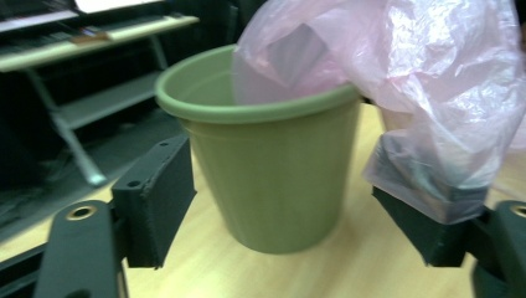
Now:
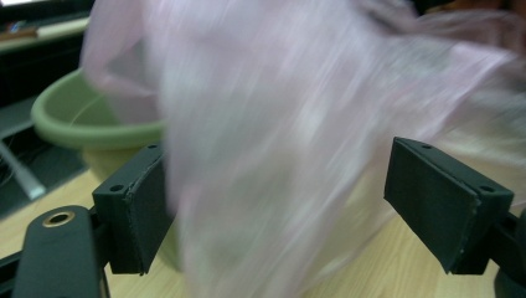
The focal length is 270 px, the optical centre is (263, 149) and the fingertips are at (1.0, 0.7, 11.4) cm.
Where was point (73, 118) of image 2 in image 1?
[183, 97]
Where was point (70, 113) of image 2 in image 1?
[181, 92]
